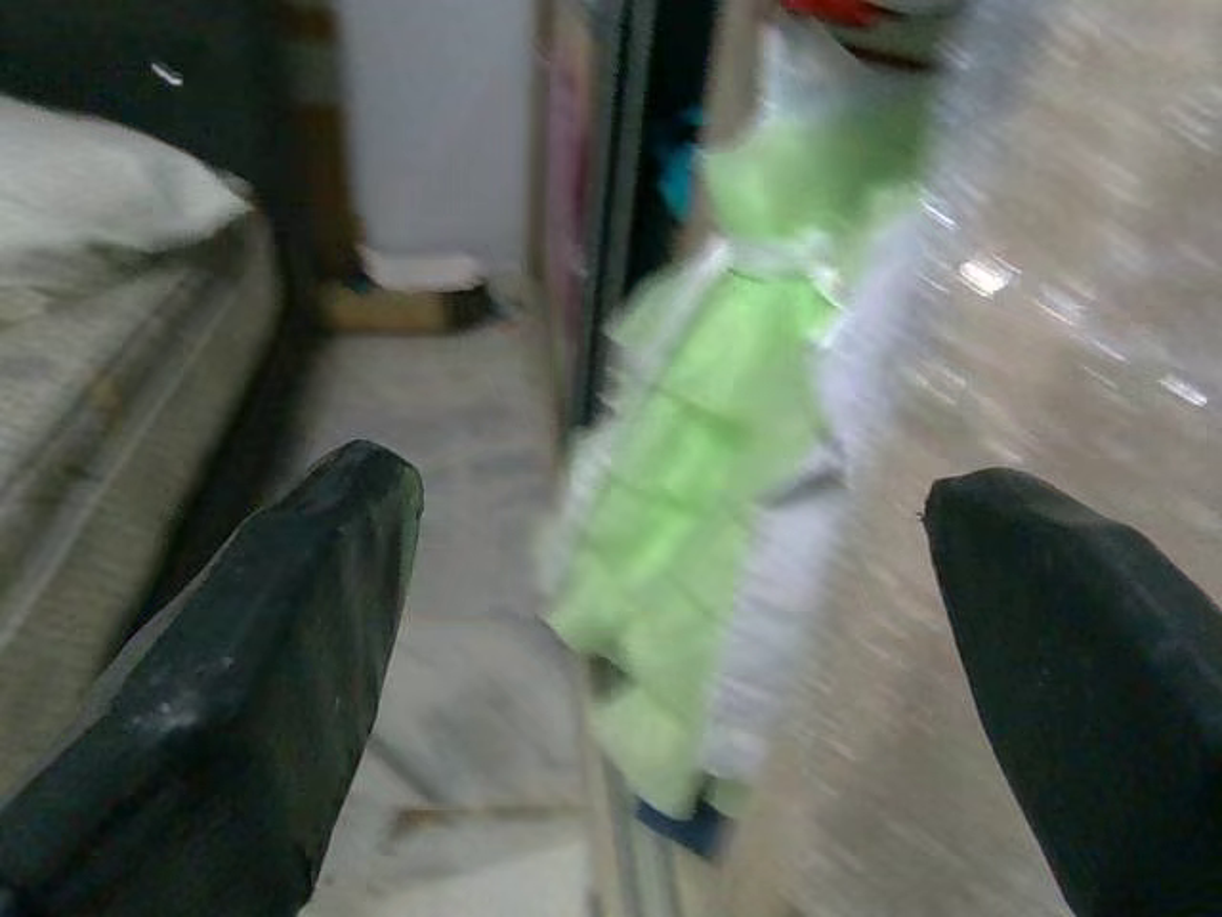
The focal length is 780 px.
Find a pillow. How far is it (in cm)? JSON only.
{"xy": [100, 199], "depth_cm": 91.0}
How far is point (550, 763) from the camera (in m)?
0.930
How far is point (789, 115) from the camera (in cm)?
65.2
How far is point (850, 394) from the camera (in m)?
0.433
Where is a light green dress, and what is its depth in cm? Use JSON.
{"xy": [715, 419], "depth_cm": 69.7}
